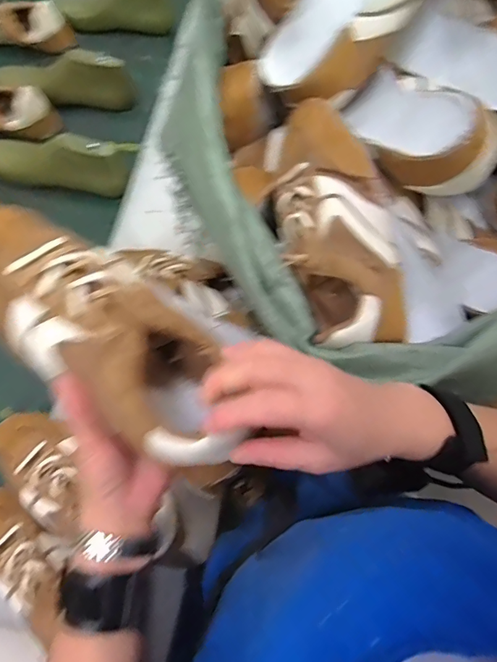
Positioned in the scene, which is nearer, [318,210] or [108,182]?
[318,210]

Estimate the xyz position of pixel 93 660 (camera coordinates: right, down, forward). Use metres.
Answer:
(-0.102, 0.218, 0.294)

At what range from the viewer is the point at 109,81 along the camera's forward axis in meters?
0.866

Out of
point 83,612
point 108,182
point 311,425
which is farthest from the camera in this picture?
point 108,182

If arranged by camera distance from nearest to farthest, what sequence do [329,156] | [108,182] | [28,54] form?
[329,156]
[108,182]
[28,54]

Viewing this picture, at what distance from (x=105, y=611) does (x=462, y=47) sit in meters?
0.614

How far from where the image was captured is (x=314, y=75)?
17.28 inches

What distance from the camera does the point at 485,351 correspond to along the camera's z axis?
407 mm

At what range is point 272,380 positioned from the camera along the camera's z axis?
0.254 m

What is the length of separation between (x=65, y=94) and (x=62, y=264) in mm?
723

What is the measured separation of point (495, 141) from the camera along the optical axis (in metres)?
0.395

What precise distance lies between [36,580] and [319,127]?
530 mm

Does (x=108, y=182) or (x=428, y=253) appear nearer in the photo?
(x=428, y=253)

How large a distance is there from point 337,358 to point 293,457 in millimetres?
166

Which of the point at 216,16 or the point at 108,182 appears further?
the point at 108,182

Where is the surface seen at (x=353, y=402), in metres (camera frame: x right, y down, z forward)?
(0.061, 0.041, 0.257)

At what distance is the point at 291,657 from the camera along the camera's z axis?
0.200 metres

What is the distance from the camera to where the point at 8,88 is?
0.814 m

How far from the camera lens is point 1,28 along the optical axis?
0.891m

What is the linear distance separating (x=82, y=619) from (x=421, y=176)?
0.448m

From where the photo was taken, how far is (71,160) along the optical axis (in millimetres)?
738

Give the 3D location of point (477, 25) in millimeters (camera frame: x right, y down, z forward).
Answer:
(239, -320, 464)

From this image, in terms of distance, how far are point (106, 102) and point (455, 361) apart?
83.7cm
